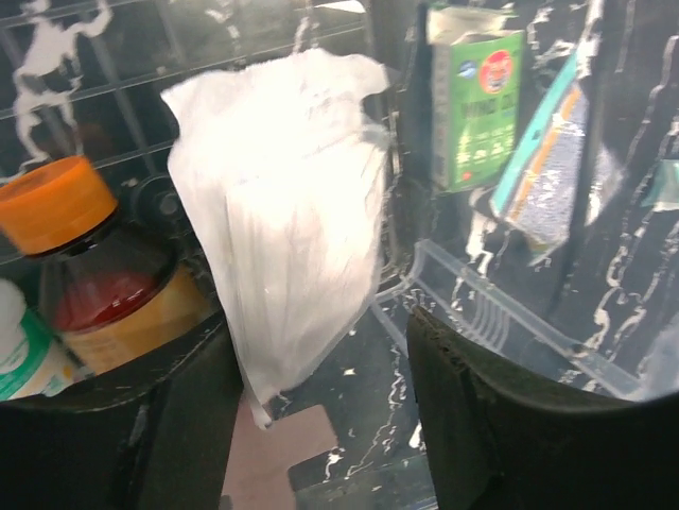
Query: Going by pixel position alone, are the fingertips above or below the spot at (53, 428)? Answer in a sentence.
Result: In the picture, the fingertips are above the spot at (53, 428).
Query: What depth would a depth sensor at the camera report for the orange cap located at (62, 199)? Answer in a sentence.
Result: The z-distance from the camera to the orange cap located at (62, 199) is 11.0 centimeters.
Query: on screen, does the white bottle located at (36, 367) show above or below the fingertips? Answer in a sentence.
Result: The white bottle located at (36, 367) appears below the fingertips in the picture.
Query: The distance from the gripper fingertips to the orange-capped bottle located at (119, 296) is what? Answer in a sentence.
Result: The separation between the fingertips and the orange-capped bottle located at (119, 296) measures 6.7 centimeters.
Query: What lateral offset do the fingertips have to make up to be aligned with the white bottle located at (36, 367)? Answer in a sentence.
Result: The TCP must translate sideways to align with the white bottle located at (36, 367), by 9.0 centimeters left.
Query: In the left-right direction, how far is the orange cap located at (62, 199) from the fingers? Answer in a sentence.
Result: I need to move sideways to line up with the orange cap located at (62, 199), and the move is 7.0 centimeters left.
